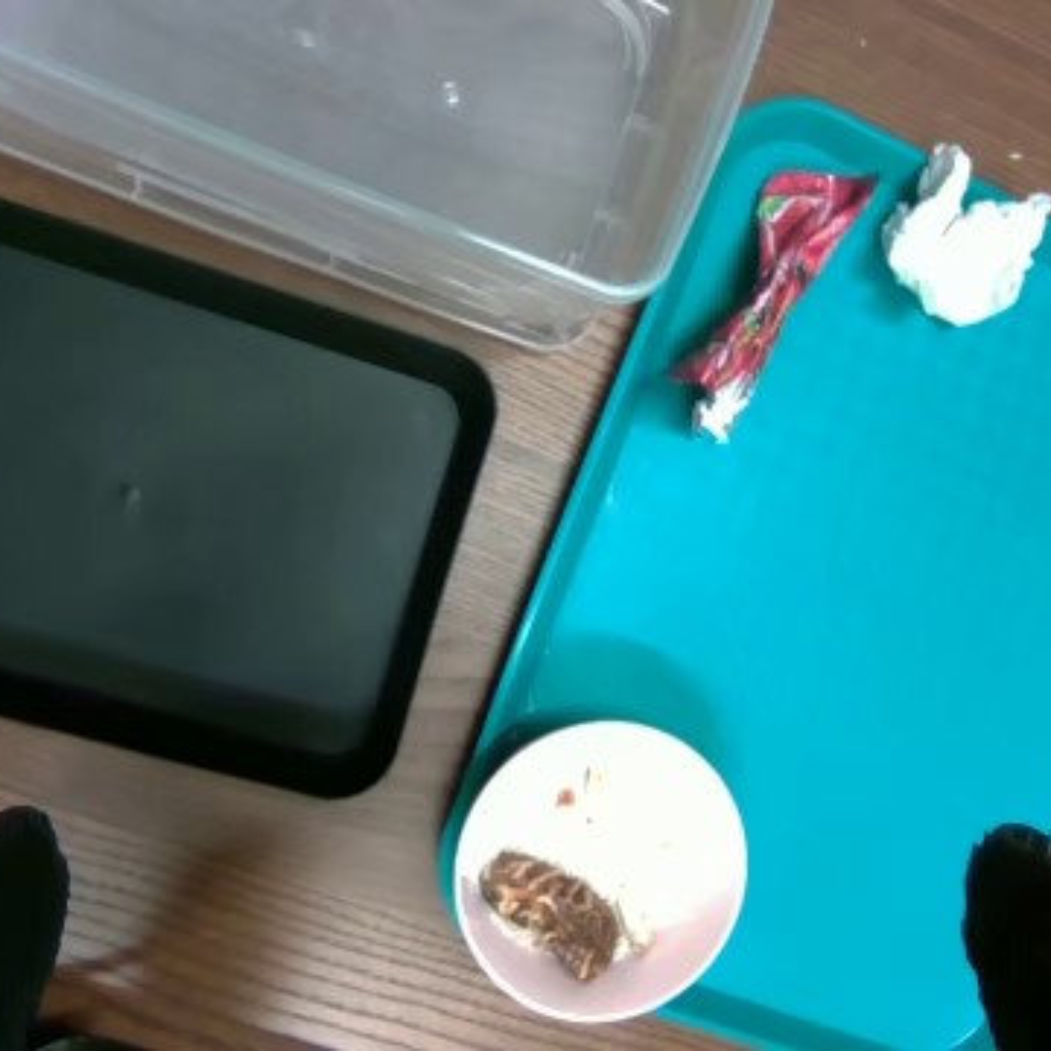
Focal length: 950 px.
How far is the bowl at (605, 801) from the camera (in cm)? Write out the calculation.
True size ≈ 12.1 cm
Edges: (456, 871), (745, 871)
Apparent size = 745 - 456 = 289 px
Depth = focal length × true size / apparent size = 950 × 12.1 / 289 = 39.8 cm
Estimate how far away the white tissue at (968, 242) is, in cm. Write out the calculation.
True size ≈ 6.7 cm
Edges: (899, 206), (1025, 273)
Apparent size = √((1025 - 899)² + (273 - 206)²) = 143 px
Depth = focal length × true size / apparent size = 950 × 6.7 / 143 = 44.5 cm
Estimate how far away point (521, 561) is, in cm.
42.1
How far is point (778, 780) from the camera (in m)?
0.440
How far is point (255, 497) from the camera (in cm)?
40.0
